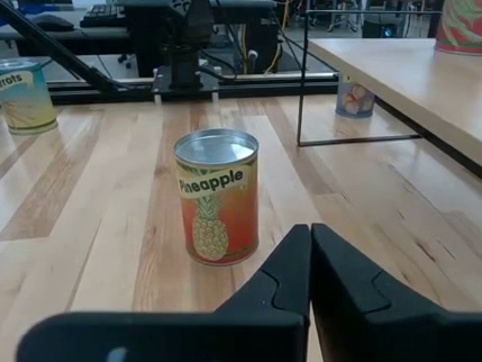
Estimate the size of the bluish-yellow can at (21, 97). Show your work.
Actual span ≈ 11.1 cm
Endpoints: (12, 58), (30, 133)
Apparent span = √((30 - 12)² + (133 - 58)²) = 77 px
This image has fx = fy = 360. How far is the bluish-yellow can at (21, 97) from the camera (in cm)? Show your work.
Depth = focal length × actual span / apparent span = 360 × 11.1 / 77 = 51.9 cm
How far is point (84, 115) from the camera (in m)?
0.647
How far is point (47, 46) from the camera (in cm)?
65.3
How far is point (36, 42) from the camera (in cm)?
64.6
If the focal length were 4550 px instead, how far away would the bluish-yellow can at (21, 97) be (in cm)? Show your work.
Depth = focal length × actual span / apparent span = 4550 × 11.1 / 77 = 655.9 cm
